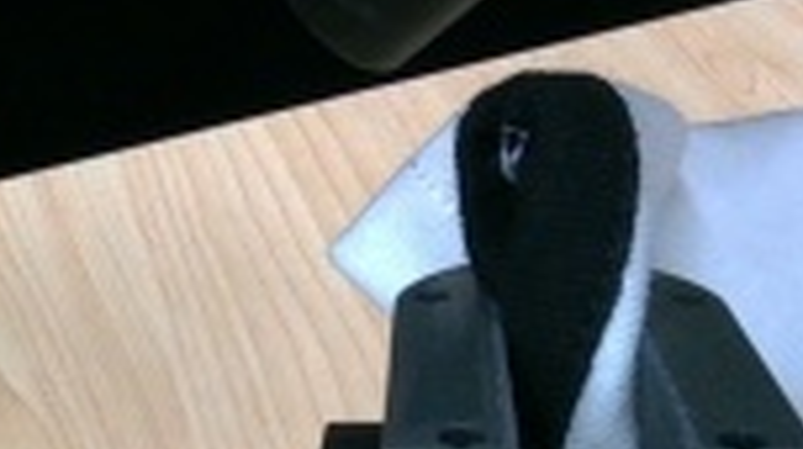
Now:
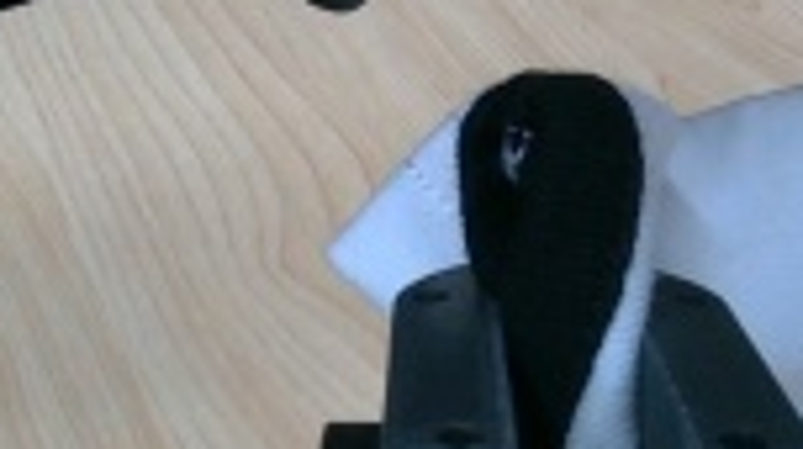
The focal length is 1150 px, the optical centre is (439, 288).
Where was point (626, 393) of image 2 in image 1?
moved
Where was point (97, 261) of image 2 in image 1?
out of view
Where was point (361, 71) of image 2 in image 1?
hidden
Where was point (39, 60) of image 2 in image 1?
[160, 206]
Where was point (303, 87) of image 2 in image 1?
hidden
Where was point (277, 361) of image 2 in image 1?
out of view
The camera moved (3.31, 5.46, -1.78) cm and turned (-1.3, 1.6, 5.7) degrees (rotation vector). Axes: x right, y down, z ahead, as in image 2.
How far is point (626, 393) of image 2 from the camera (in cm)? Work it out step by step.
Same point in image 1: it moved, so can't triangulate
Depth ≈ 9.6 cm
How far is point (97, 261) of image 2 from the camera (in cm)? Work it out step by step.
Same point in image 1: out of view, so can't triangulate
Depth ≈ 32.3 cm
